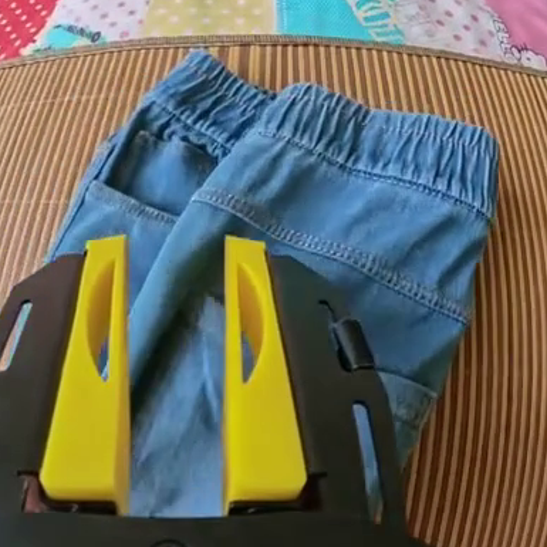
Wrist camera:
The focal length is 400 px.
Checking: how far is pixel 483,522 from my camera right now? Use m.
About 0.17 m.
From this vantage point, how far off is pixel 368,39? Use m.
About 0.24 m.
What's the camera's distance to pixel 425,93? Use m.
About 0.23 m.
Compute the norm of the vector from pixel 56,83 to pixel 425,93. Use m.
About 0.25 m.
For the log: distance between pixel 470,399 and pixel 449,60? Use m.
About 0.21 m.
